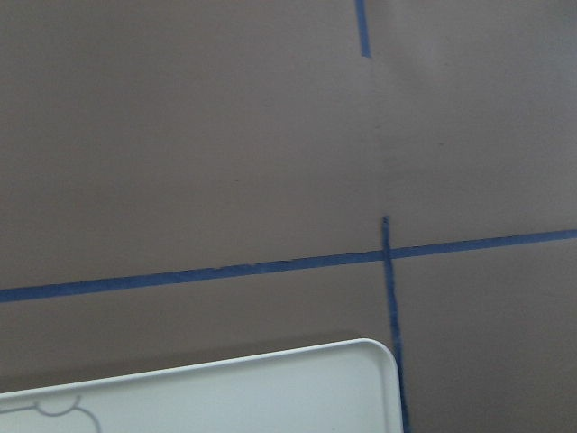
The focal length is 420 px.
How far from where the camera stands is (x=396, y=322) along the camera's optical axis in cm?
39.2

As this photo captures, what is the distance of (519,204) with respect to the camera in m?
0.44

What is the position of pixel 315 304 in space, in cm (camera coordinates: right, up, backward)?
(2.5, -7.7, -38.0)

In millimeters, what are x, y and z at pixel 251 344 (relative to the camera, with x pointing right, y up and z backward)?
(-33, -108, -363)

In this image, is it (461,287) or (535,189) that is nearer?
(461,287)

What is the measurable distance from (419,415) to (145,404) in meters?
0.24

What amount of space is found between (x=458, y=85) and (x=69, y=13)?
1.260 ft

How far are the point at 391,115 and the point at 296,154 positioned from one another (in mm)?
109

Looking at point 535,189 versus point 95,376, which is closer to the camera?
point 95,376

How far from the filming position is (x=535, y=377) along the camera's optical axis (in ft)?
1.36

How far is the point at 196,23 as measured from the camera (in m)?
0.40

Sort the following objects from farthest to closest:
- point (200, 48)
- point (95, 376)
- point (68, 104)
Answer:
1. point (200, 48)
2. point (68, 104)
3. point (95, 376)

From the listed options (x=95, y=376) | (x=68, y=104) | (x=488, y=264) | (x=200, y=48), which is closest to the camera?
(x=95, y=376)

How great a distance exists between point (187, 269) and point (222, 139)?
4.77 inches

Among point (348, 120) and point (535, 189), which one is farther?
point (535, 189)

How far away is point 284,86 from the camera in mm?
403

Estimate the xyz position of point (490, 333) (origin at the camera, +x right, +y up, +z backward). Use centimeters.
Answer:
(19.8, -11.2, -41.1)

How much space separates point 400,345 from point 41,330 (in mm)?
307

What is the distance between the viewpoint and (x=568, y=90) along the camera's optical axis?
47.2cm

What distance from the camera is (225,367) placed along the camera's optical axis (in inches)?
13.83

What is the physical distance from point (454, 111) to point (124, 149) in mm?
329

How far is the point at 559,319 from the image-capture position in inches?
16.90

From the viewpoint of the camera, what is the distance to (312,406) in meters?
0.36
